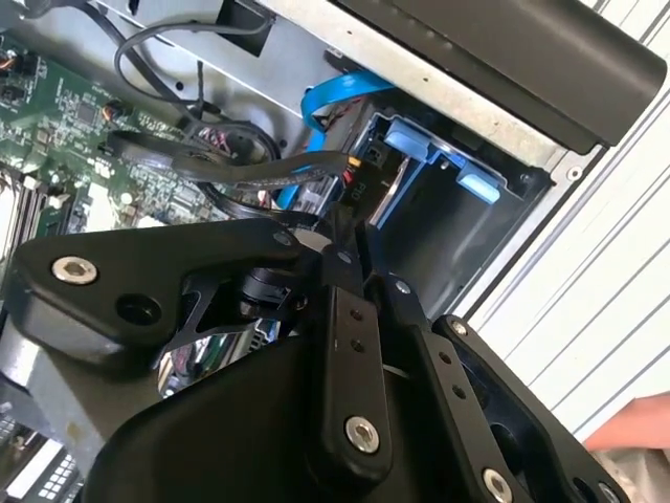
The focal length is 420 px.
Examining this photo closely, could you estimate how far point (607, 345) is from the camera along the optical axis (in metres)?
0.359

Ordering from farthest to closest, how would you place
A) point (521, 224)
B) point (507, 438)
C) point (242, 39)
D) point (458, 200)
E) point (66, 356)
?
point (458, 200), point (242, 39), point (521, 224), point (507, 438), point (66, 356)

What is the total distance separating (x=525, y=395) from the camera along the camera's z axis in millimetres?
99

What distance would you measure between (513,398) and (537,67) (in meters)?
0.102

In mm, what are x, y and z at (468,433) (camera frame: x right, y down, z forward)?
(24, 33, 74)

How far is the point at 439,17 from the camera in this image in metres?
0.126

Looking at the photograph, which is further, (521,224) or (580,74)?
(521,224)

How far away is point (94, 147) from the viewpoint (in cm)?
30.1

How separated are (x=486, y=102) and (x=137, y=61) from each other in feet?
0.818

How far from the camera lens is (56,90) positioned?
287mm

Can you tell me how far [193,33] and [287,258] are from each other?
148 mm

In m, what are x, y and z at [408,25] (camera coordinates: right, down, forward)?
(0.023, -0.069, 0.128)

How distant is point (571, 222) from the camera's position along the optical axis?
1.042 feet

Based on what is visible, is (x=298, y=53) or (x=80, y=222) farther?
(x=80, y=222)

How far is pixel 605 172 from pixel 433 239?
167 millimetres

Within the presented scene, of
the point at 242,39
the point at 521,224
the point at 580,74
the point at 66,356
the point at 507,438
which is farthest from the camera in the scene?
the point at 242,39

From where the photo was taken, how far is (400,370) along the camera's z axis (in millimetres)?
97

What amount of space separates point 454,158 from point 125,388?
147 mm

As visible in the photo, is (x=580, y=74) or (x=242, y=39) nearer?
(x=580, y=74)

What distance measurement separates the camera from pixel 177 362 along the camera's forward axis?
0.291 m

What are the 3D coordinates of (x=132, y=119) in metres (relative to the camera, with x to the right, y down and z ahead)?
(-0.142, -0.092, 0.292)

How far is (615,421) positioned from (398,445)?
1.892 ft

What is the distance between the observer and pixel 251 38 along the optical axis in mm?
196
